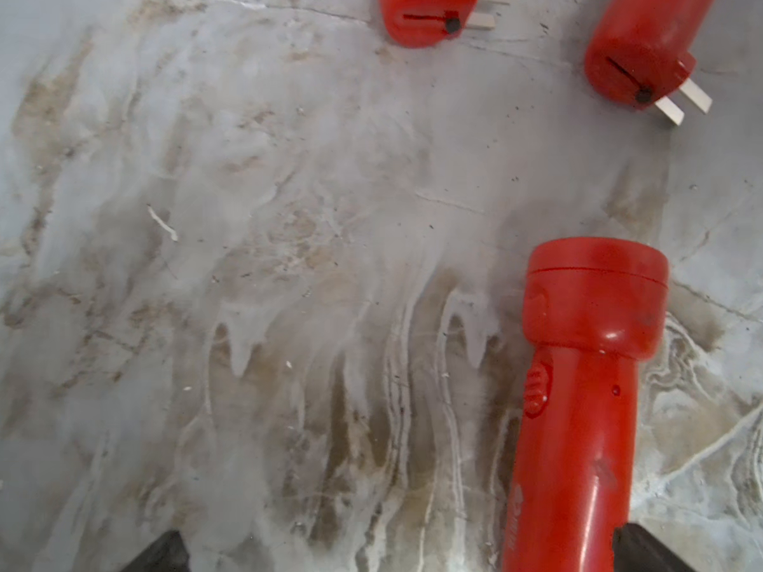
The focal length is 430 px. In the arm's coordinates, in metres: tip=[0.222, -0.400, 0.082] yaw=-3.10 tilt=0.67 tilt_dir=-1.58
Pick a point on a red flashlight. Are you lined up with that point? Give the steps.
Red flashlight: at (598, 283)
Going straight down, the gripper lands at: (392, 489)
Error right in the picture ≈ 0.063 m
Error up in the picture ≈ 0.064 m
Picture right, in the arm's axes = (cos(yaw), sin(yaw)) = (cos(-3.10), sin(-3.10)) = (-0.999, -0.042)
Picture up, in the arm's axes = (-sin(yaw), cos(yaw)) = (0.042, -0.999)
Move = error right · picture right + error up · picture up = 0.063 · (-0.999, -0.042) + 0.064 · (0.042, -0.999) = (-0.060, -0.067) m
New position = tip + move = (0.222, -0.400) + (-0.060, -0.067) = (0.162, -0.467) m
Length of the move = √((-0.060)² + (-0.067)²) = 0.090 m
Lined up (within 0.02 m)? 0.090 ≥ 0.02, so no
